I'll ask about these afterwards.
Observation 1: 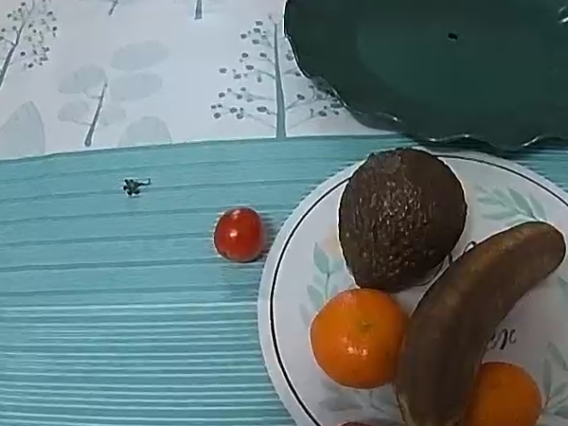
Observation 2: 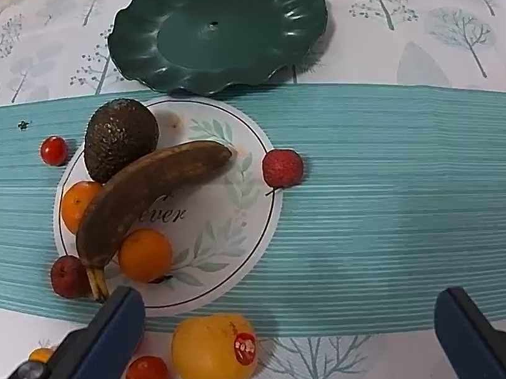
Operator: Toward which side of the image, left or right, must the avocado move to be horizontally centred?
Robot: right
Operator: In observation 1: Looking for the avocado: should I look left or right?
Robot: right
